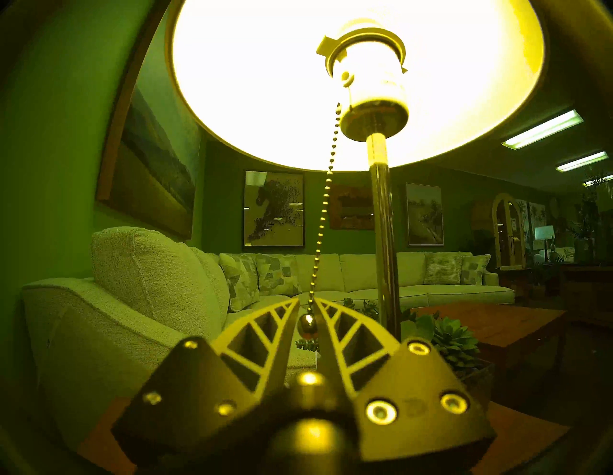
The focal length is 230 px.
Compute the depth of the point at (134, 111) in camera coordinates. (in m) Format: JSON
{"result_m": 0.79}
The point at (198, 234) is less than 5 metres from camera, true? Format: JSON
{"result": true}
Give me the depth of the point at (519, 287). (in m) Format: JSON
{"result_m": 2.66}
